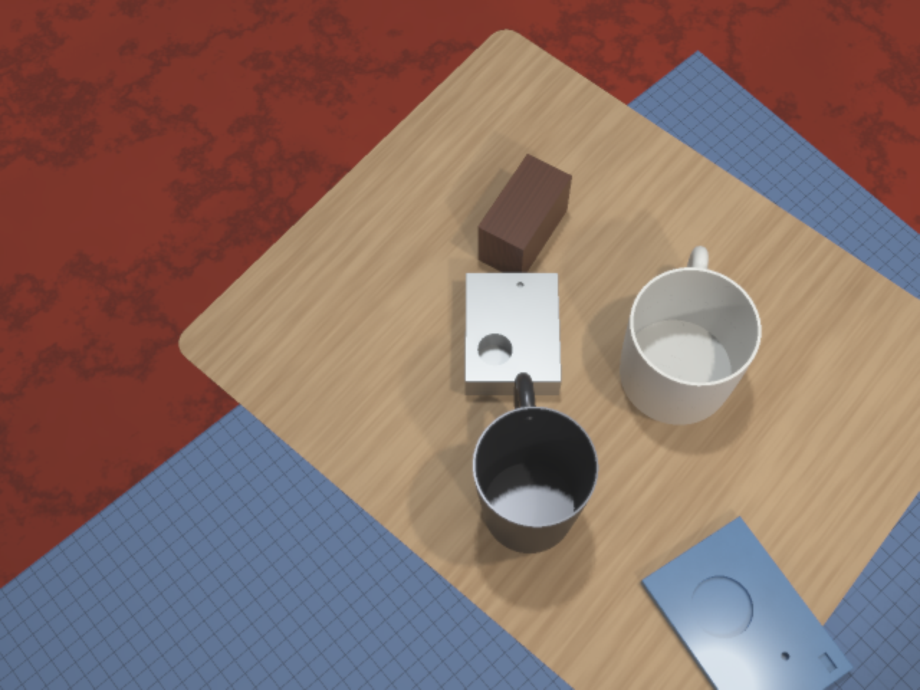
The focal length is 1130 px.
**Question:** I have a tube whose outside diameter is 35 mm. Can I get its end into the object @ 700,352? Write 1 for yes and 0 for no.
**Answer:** 1

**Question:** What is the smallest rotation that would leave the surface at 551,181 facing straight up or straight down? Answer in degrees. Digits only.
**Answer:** 0

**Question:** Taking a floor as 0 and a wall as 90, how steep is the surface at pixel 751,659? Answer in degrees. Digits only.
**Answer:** 0

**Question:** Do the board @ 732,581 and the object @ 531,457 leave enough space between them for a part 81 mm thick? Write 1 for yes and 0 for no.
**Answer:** 0

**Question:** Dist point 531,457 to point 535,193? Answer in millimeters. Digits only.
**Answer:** 180

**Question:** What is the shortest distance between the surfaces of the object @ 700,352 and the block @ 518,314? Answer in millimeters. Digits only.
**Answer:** 40

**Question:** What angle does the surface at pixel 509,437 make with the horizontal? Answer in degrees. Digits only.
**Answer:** 86

